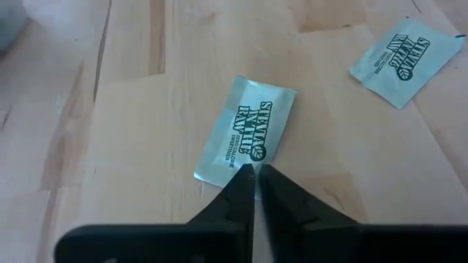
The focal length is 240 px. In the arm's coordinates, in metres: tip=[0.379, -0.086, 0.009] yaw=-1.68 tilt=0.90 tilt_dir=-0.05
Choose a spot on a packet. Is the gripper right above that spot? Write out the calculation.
Packet: pixel (400, 63)
Going straight down, the gripper lands at: (257, 175)
Offset right in the image ≈ 0.080 m
Offset up in the image ≈ 0.058 m
Image right, in the arm's axes = (cos(yaw), sin(yaw)) = (cos(-1.68), sin(-1.68)) = (-0.109, -0.994)
Image up, in the arm's axes = (-sin(yaw), cos(yaw)) = (0.994, -0.109)
Move = offset right × image right + offset up × image up = 0.080 × (-0.109, -0.994) + 0.058 × (0.994, -0.109) = (0.049, -0.086) m
Goal = tip + move = (0.379, -0.086) + (0.049, -0.086) = (0.428, -0.172) m
Distance to move = √(0.049² + (-0.086)²) = 0.099 m
Lined up (within 0.02 m)? 0.099 ≥ 0.02, so no
